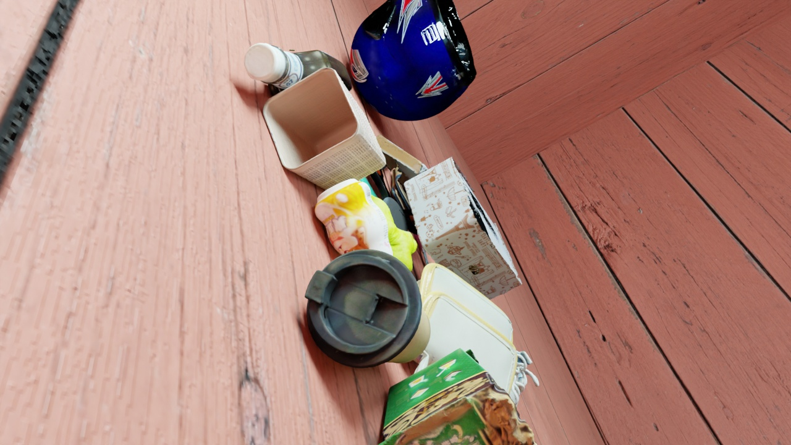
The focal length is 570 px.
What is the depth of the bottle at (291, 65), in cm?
64.4
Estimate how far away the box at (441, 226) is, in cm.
82.6
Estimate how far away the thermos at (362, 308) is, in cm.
48.4
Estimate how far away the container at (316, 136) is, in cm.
62.5
